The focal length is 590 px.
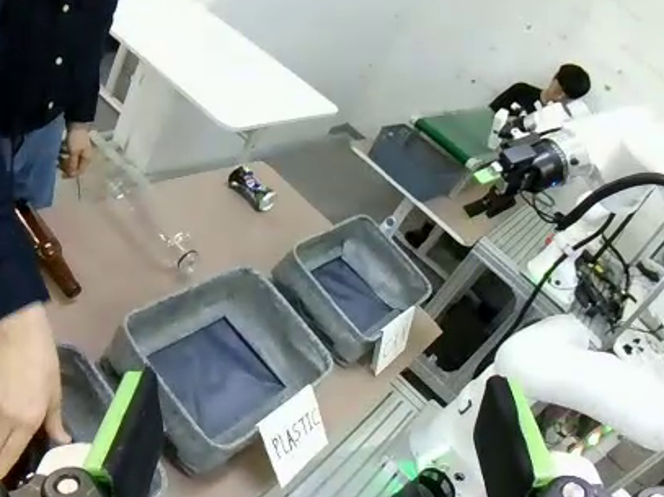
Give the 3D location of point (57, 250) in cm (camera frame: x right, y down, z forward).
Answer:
(-41.9, 0.3, 84.2)

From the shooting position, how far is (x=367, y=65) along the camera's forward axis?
402.0 centimetres

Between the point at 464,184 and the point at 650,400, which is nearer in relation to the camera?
the point at 650,400

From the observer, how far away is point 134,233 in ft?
3.337

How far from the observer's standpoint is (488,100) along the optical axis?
148.89 inches

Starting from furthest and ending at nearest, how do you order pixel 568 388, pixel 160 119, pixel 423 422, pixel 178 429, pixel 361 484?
pixel 160 119, pixel 423 422, pixel 361 484, pixel 568 388, pixel 178 429

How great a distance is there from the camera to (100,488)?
0.092 metres

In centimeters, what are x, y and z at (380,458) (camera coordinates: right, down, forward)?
(9.9, 40.6, 109.6)

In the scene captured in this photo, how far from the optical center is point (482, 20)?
3.609 meters

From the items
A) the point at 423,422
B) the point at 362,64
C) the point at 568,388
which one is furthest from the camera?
the point at 362,64

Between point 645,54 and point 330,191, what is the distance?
2.122m

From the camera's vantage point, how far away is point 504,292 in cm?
242.4

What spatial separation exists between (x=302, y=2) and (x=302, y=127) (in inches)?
37.35

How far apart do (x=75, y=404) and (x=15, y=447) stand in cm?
19.6

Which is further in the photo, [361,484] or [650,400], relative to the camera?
[361,484]

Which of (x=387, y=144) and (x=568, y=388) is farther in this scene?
(x=387, y=144)

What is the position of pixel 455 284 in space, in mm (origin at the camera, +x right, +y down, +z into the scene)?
(469, 135, 2204)

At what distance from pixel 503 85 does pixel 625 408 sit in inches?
127.63

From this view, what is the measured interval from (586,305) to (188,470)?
188.8 centimetres

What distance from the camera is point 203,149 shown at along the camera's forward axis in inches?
114.04

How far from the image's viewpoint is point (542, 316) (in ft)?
6.902

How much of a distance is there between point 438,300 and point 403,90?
2.252 meters

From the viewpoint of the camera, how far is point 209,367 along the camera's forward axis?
87.4 cm
